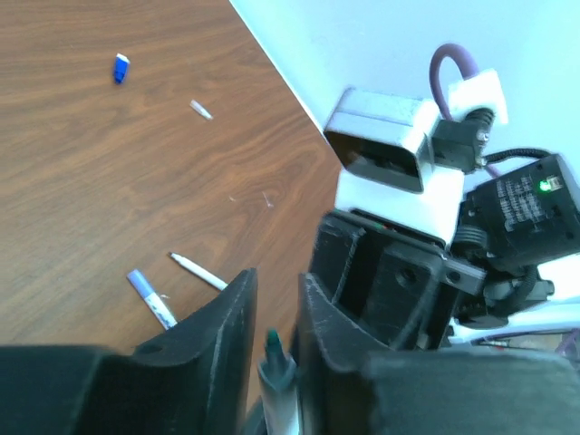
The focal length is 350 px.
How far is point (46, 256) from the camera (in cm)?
32.4
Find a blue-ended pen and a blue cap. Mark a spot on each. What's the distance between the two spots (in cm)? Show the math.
Blue-ended pen: at (147, 294), depth ≈ 36.3 cm
Blue cap: at (120, 68), depth ≈ 43.4 cm
Difference in the image plane ≈ 27.2 cm
Depth difference = 43.4 - 36.3 = 7.1 cm
Straight-line distance = √(difference in the image plane² + depth difference²) = √(27.2² + 7.1²) = 28.1 cm
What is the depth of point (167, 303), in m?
0.380
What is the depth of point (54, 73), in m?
0.390
